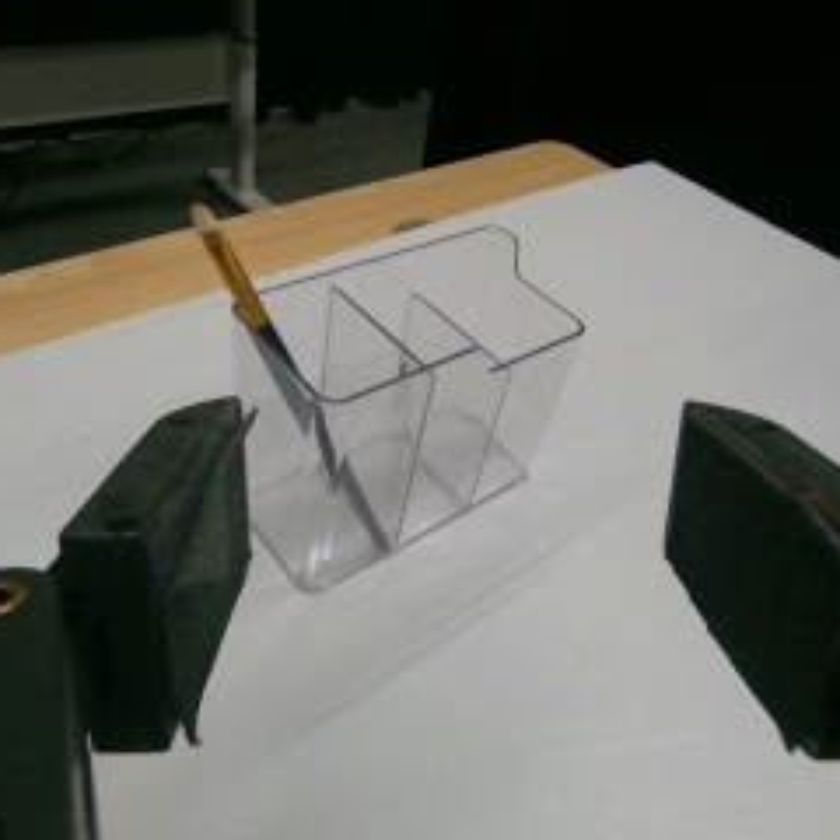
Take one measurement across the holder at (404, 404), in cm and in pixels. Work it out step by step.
Physical span: about 11.4 cm
Edges: (370, 255), (444, 522)
Span in the image = sqrt((444 - 370)^2 + (522 - 255)^2) = 277 px
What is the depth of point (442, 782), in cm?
24.9
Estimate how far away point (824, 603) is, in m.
0.071
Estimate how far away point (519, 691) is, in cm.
27.8
